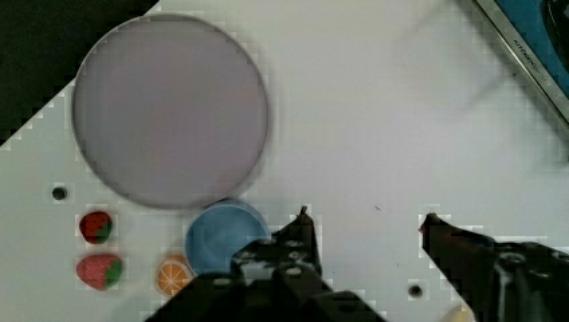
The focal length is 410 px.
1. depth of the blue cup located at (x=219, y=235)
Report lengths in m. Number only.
0.528
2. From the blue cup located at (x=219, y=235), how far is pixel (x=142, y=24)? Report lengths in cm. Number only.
28.2
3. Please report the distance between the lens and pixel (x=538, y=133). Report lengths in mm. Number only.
533
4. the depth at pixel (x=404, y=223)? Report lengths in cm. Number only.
53.6
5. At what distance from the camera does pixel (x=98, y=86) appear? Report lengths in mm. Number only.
524
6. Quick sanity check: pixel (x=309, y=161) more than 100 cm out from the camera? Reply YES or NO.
NO
